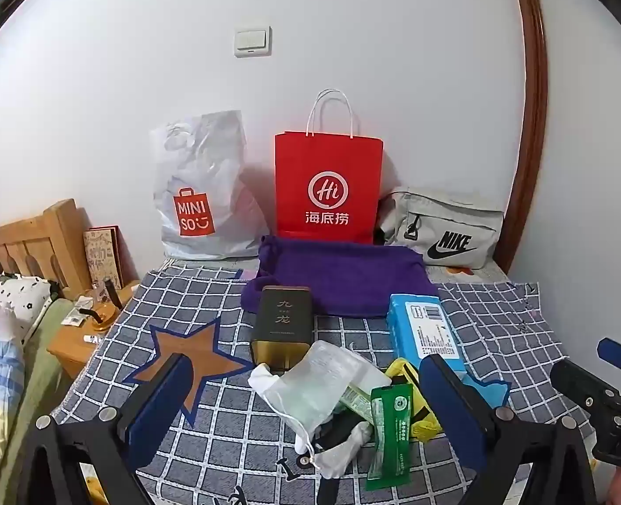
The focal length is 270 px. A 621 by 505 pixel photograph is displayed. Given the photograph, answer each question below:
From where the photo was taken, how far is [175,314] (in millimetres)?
433

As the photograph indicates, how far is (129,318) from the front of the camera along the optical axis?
399 mm

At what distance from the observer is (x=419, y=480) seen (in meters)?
0.204

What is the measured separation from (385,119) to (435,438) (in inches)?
26.19

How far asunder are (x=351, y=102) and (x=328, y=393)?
2.031ft

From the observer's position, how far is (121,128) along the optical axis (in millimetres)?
581

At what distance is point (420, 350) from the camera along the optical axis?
31.7 cm

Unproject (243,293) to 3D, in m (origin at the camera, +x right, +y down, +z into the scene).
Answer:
(-0.116, 0.070, 0.451)

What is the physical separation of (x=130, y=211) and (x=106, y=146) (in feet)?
0.758

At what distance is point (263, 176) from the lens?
2.208 feet

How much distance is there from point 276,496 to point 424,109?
2.644 feet

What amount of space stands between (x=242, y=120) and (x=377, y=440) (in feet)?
2.257

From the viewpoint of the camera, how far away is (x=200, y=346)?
0.372m

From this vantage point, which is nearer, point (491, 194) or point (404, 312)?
point (404, 312)

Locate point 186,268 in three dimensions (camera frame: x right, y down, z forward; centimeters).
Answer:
(-27.3, 3.1, 54.9)

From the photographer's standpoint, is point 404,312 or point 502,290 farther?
point 502,290

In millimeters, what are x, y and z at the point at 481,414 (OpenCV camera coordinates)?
(54, 48, 60)

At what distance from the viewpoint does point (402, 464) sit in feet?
0.705

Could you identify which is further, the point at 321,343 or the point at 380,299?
the point at 380,299

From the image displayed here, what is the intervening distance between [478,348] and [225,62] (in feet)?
2.685

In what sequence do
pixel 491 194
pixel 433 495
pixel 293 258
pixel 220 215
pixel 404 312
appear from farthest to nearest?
pixel 491 194
pixel 293 258
pixel 220 215
pixel 404 312
pixel 433 495

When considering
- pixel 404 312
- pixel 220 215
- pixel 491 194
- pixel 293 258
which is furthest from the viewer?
pixel 491 194

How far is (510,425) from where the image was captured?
0.052 metres
